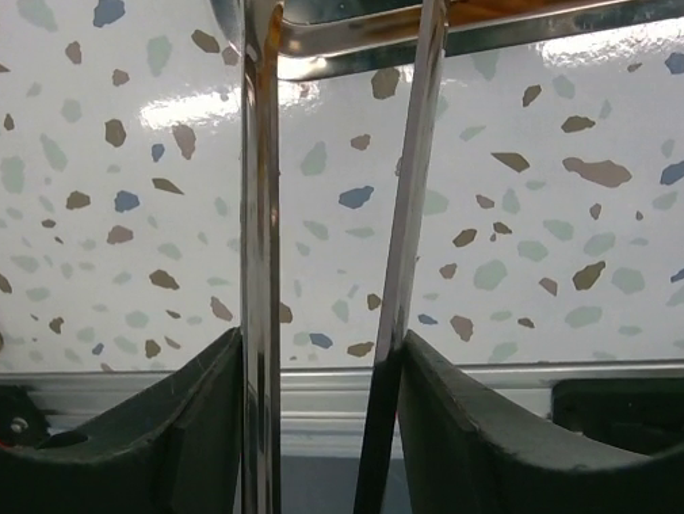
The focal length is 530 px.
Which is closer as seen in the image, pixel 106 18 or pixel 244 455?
pixel 244 455

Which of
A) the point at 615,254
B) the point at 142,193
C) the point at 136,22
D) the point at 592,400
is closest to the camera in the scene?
the point at 136,22

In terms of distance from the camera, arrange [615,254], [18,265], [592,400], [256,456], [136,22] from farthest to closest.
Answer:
[18,265]
[592,400]
[615,254]
[136,22]
[256,456]

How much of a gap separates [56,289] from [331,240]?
0.201 meters

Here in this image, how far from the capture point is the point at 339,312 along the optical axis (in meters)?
0.326

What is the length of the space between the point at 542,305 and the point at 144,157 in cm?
23.3

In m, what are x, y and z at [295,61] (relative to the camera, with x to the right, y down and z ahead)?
(-0.020, -0.085, 0.235)

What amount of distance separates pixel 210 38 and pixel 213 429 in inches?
7.89

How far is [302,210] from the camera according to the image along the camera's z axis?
28.9cm

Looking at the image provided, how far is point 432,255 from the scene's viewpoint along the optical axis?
0.954 feet

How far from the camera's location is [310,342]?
344mm

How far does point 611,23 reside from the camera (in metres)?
0.206

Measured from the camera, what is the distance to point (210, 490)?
0.096 metres

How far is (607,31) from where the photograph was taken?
21.7 centimetres

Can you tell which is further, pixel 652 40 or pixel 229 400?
pixel 652 40

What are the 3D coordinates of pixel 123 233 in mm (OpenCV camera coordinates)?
(-132, -14, 319)

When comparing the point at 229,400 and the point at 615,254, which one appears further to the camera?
the point at 615,254

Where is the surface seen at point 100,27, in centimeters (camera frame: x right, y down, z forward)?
(-11.4, -10.8, 25.0)

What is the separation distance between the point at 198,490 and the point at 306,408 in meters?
0.302

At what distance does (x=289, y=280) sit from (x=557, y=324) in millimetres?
156

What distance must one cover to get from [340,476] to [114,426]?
37.0 cm

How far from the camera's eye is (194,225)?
1.007 feet

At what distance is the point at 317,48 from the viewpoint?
0.232m
